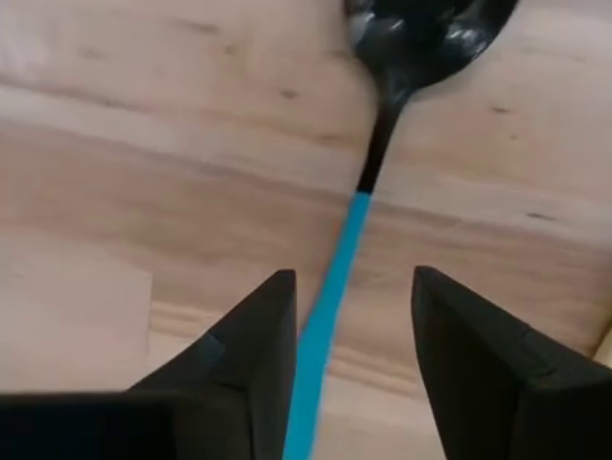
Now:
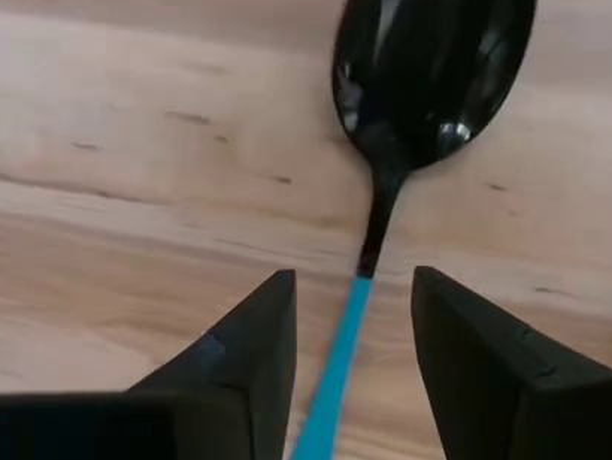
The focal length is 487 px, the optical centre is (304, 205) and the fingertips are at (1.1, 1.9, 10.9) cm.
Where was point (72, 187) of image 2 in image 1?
[78, 96]
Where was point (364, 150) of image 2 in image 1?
[370, 67]
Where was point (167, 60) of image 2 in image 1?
out of view
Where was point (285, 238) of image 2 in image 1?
[288, 154]
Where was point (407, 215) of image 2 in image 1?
[408, 135]
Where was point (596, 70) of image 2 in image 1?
out of view
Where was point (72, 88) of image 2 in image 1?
out of view
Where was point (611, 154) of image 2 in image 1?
out of view
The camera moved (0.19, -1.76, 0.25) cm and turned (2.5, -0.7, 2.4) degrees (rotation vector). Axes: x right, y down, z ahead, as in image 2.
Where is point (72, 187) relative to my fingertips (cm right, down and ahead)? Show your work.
In image 1: (78, 96)
Lens distortion: small
Without the rotation = (78, 96) rotated by (-2.5, 0.7, -2.4) degrees = (83, 128)
Parallax in y = 128 - 187 = -59 px
Pixels from centre = 128 - 205 = -77 px
Depth = (focal length * move down - pixels from centre * move ahead) / parallax = (487 * (-1.76) - (-77) * 0.25) / (-59) = (-857.12 - (-19.25)) / (-59) = -837.87 / (-59) = 14.2 cm
Right of the camera = (x - centre x) * depth / focal length = (72 - 304) * 14.2 / 487 = -6.8 cm
Down from the camera = (y - centre y) * depth / focal length = (187 - 205) * 14.2 / 487 = -0.5 cm
Offset = (right, down, depth) - fingertips = (-6.8, -0.5, 14.2) - (1.1, 1.9, 10.9) = (-7.9, -2.4, 3.3) cm
Between the fingers? no
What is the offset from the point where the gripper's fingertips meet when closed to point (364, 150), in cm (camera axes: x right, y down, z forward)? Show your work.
In image 1: (370, 67)
Lens distortion: small
Without the rotation = (370, 67) rotated by (-2.5, 0.7, -2.4) degrees = (370, 87)
Parallax in y = 87 - 150 = -63 px
Pixels from centre = 87 - 205 = -118 px
Depth = (focal length * move down - pixels from centre * move ahead) / parallax = (487 * (-1.76) - (-118) * 0.25) / (-63) = (-857.12 - (-29.5)) / (-63) = -827.62 / (-63) = 13.1 cm
Right of the camera = (x - centre x) * depth / focal length = (364 - 304) * 13.1 / 487 = 1.6 cm
Down from the camera = (y - centre y) * depth / focal length = (150 - 205) * 13.1 / 487 = -1.5 cm
Offset = (right, down, depth) - fingertips = (1.6, -1.5, 13.1) - (1.1, 1.9, 10.9) = (0.5, -3.4, 2.2) cm
Between the fingers? no
